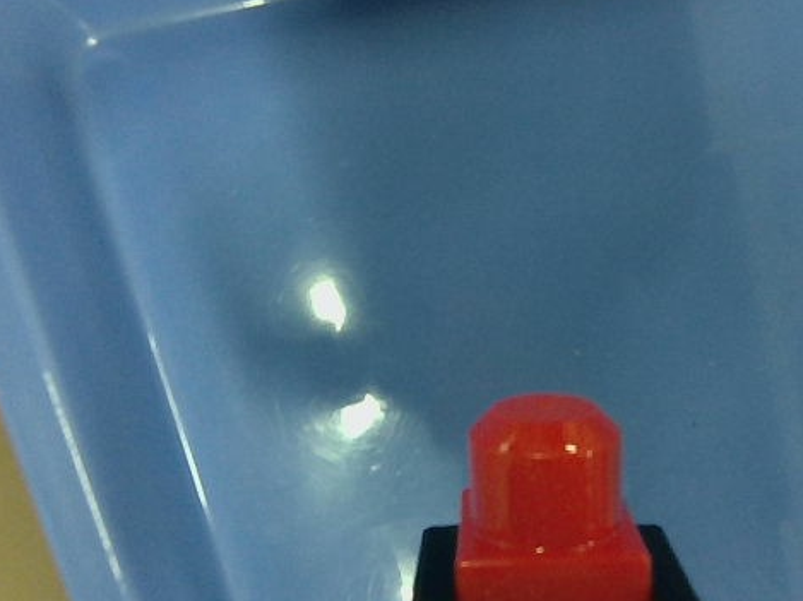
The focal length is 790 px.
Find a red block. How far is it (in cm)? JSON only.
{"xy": [553, 560], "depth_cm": 12.5}
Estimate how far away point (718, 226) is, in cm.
20.7
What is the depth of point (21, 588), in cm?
20.2
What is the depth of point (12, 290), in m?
0.164
